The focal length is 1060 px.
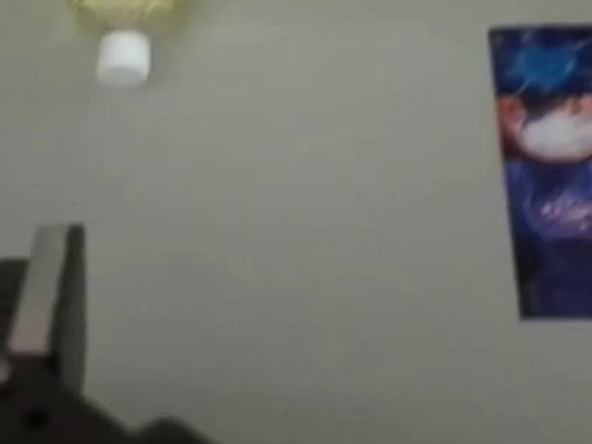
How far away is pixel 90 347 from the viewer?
59.5 cm

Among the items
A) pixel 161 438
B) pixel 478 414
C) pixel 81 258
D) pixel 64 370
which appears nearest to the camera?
pixel 161 438

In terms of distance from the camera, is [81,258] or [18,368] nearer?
[18,368]

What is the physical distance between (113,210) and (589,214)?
273 millimetres

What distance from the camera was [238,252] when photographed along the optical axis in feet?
2.027

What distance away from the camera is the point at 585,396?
58.4 cm

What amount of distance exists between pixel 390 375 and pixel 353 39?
0.700ft

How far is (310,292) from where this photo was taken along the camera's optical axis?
23.94 inches

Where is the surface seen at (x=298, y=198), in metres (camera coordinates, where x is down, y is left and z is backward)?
(-0.014, -0.001, -0.630)

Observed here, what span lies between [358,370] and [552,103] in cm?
20.2

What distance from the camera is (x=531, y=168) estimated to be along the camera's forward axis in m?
0.635

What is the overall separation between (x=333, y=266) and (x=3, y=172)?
0.209m

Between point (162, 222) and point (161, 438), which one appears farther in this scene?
point (162, 222)

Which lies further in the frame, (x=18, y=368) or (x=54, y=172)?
(x=54, y=172)

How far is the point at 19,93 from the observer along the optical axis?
0.658 meters

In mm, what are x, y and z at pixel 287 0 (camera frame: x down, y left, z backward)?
(-143, 6, -682)

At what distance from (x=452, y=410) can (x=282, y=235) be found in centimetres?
13.4

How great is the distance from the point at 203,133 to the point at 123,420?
0.589 feet

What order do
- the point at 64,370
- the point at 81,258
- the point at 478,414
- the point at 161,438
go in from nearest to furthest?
the point at 161,438 < the point at 64,370 < the point at 81,258 < the point at 478,414

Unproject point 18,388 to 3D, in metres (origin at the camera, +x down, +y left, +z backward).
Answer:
(0.018, 0.029, -0.111)

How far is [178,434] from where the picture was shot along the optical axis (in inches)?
3.88

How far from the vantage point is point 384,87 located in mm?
657

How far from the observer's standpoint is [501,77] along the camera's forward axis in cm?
65.8
